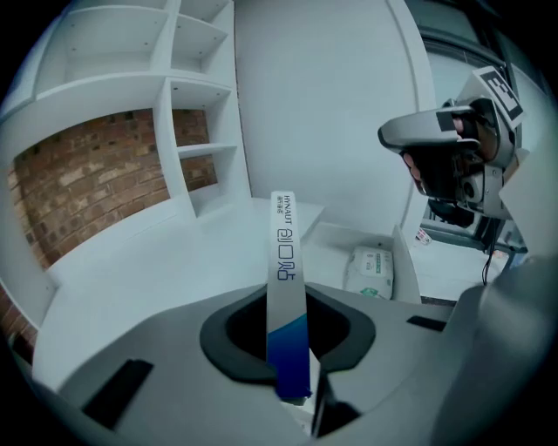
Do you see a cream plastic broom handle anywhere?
no

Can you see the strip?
yes

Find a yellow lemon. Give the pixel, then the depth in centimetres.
I don't see a yellow lemon.

